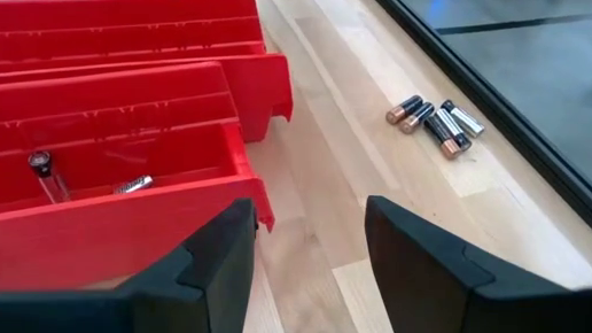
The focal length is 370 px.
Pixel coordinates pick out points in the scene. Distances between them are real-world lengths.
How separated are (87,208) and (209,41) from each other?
0.22m

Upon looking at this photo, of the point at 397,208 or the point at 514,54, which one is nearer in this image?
the point at 397,208

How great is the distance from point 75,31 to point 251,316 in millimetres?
265

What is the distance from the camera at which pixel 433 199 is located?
1.099 ft

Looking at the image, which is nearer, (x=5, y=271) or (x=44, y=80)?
(x=5, y=271)

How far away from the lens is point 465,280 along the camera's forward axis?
0.208 ft

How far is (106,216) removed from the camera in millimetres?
180

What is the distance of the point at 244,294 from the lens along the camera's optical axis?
0.296 feet

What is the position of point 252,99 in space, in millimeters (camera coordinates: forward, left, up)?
(295, 35, 54)

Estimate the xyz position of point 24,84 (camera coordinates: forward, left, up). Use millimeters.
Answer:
(213, 164, 49)

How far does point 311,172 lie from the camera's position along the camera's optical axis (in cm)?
33.4

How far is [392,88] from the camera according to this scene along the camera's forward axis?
16.89 inches

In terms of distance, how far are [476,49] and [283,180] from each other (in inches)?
88.67

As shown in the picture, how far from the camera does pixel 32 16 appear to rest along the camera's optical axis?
0.28 m

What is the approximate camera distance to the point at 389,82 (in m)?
0.44

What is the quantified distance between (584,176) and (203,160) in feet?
1.15

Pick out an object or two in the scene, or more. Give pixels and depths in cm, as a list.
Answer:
- trays (83,146): 25.6 cm

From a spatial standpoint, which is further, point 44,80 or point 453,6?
point 453,6
